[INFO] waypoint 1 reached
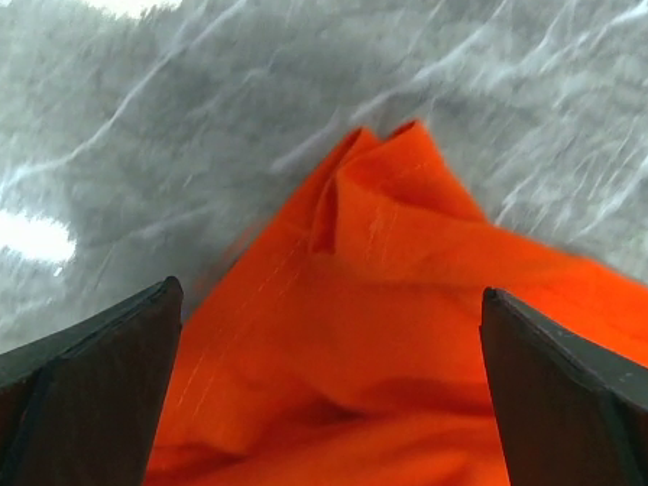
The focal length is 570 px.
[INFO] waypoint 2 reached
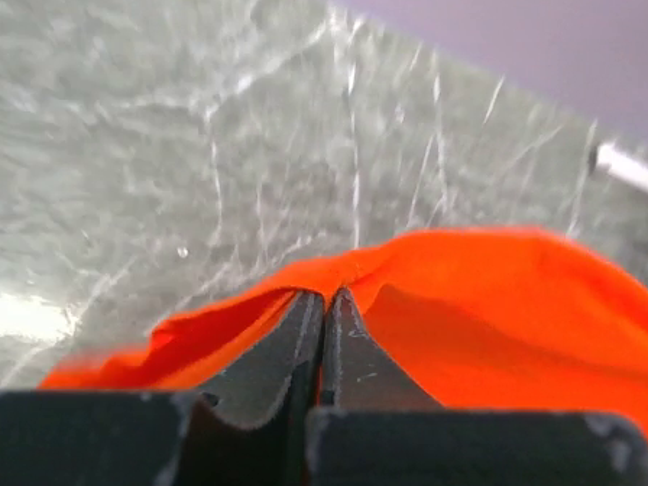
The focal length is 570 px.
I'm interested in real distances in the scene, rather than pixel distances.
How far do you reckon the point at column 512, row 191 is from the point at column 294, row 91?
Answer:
roughly 257 millimetres
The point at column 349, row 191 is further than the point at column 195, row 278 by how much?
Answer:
roughly 73 millimetres
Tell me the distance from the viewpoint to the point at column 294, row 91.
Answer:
roughly 502 millimetres
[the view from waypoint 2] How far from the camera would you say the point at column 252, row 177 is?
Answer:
roughly 469 millimetres
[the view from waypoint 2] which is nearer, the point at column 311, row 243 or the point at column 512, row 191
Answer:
the point at column 311, row 243
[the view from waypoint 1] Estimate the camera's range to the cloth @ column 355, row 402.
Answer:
roughly 195 millimetres
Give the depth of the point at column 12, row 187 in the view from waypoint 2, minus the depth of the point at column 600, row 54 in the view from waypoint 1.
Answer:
203 millimetres
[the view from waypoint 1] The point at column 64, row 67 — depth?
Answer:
roughly 152 millimetres
